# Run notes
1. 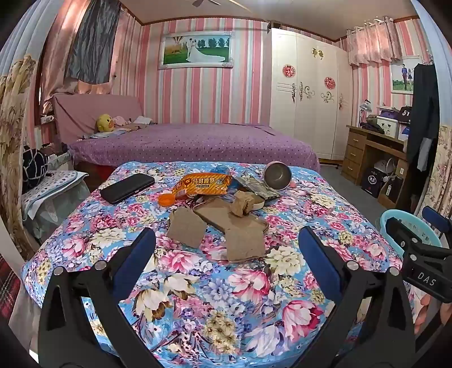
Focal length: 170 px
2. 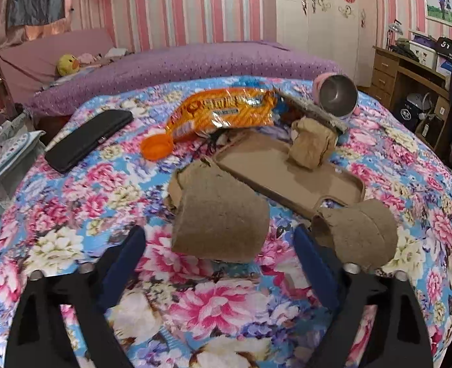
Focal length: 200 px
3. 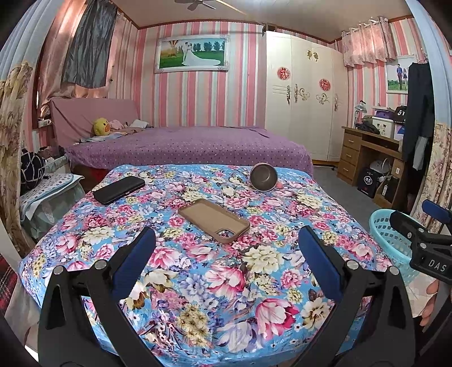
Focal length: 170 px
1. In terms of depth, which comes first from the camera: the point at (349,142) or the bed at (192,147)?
the bed at (192,147)
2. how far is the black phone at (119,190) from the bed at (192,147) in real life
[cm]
79.3 centimeters
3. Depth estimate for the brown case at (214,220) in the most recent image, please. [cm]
34.2 centimeters
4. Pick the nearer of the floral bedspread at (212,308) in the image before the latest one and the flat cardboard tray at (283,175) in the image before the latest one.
the floral bedspread
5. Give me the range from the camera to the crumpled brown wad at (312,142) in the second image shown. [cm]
16.9 centimeters
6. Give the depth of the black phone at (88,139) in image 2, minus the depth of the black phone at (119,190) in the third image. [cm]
-17.7 centimeters
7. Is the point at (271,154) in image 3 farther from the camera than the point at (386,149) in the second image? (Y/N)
Y
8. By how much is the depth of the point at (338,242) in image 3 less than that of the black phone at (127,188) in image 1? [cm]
13.6 centimeters
